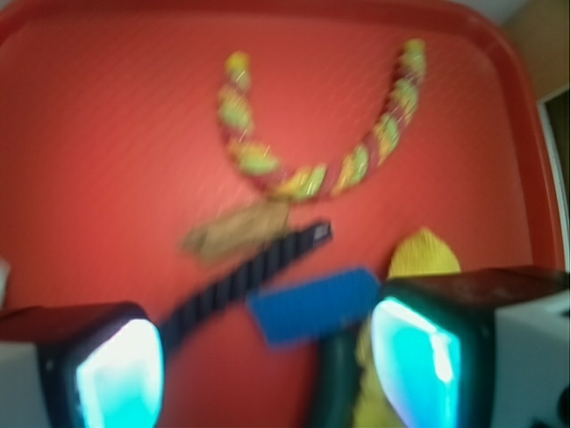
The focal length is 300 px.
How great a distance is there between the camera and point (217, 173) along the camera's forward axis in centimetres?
17.7

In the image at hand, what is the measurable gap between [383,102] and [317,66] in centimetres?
5.1

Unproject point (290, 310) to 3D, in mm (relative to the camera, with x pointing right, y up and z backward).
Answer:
(10, -48, -152)

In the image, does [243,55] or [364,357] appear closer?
[364,357]

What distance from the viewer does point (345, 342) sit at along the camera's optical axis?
147mm

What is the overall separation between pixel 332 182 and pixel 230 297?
0.086 metres

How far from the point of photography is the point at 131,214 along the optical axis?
0.167m

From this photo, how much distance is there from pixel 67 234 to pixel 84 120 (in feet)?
0.230

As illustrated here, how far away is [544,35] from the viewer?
0.616 feet

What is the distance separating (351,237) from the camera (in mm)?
179

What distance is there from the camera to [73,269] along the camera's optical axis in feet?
0.522

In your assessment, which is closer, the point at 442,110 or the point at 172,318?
the point at 172,318

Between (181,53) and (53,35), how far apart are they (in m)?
0.090

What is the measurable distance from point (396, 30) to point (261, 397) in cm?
26.1

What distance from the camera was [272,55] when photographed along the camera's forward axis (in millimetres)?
193

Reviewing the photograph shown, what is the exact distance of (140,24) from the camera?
186mm

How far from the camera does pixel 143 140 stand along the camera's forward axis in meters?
0.175

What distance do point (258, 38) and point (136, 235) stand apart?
150mm

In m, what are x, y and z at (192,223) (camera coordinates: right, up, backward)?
(-0.046, -0.003, -0.170)

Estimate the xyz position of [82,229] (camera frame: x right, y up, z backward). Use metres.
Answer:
(-0.108, -0.006, -0.163)
